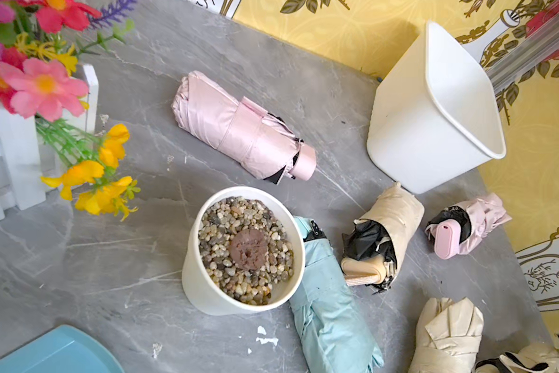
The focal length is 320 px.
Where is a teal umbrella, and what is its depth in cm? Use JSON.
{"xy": [343, 354], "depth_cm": 28.4}
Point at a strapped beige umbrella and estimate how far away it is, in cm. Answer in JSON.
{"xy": [450, 323], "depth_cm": 36.7}
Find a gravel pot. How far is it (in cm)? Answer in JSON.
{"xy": [223, 303], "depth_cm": 21.7}
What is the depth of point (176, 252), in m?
0.294
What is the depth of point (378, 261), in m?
0.361
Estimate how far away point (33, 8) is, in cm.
14.1
